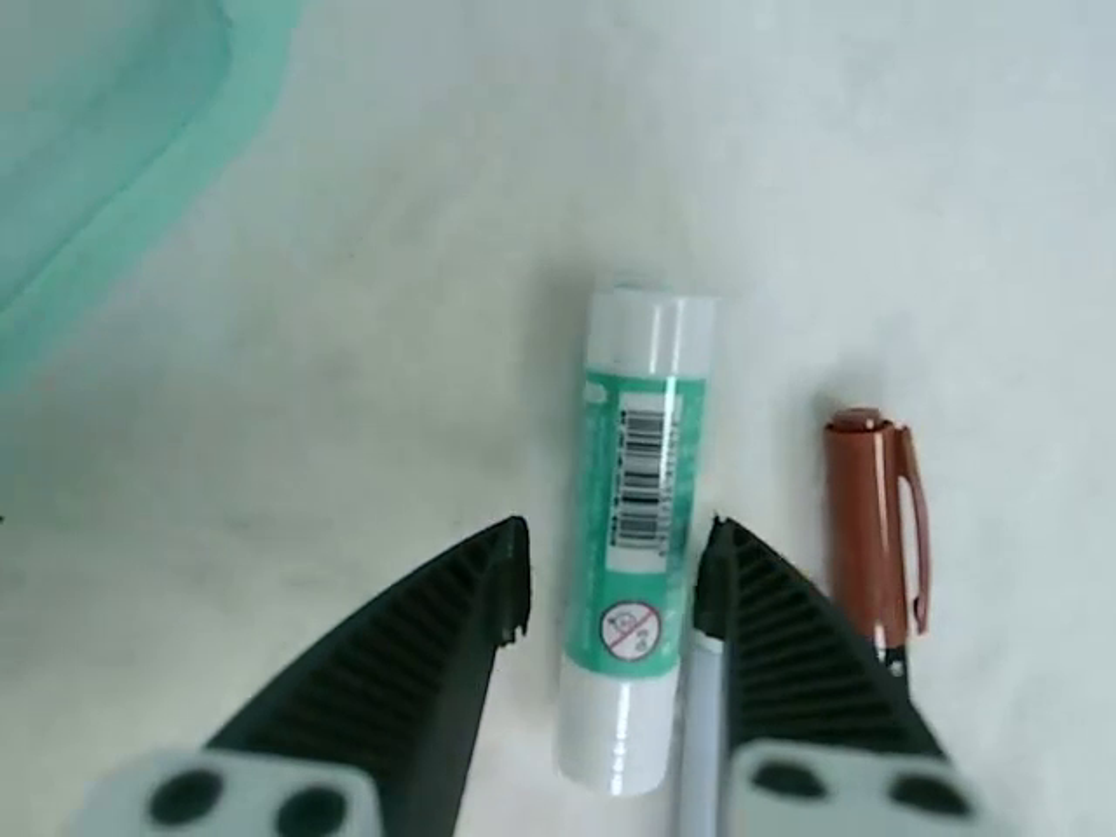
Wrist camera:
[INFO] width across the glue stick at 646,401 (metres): 0.02
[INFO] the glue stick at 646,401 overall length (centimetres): 9
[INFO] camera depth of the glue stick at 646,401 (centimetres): 13
